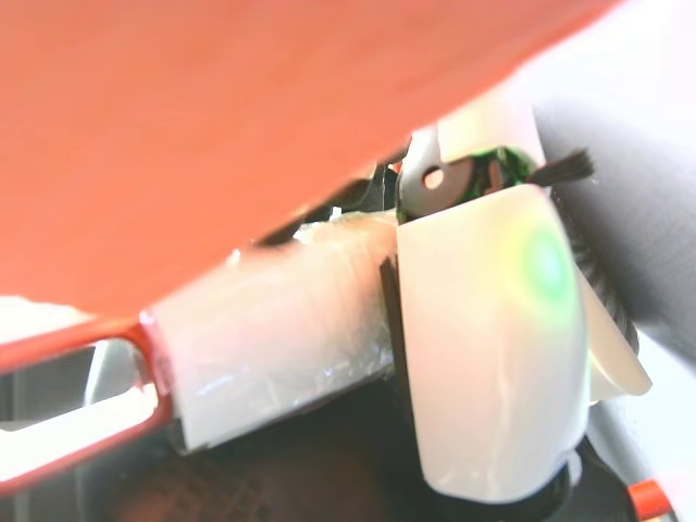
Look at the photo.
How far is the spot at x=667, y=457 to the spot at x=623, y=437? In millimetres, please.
65 millimetres.
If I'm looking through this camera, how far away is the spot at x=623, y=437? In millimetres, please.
295 millimetres.
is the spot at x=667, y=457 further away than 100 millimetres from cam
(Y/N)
Y.
